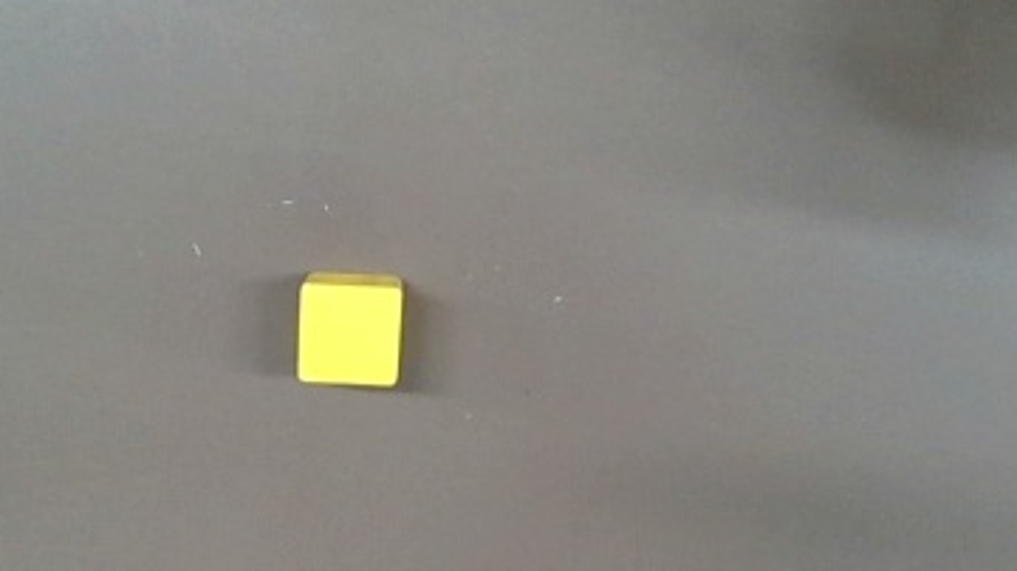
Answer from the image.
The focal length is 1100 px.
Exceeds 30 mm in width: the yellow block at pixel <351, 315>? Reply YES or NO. YES.
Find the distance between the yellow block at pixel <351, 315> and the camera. Depth: 535 mm.
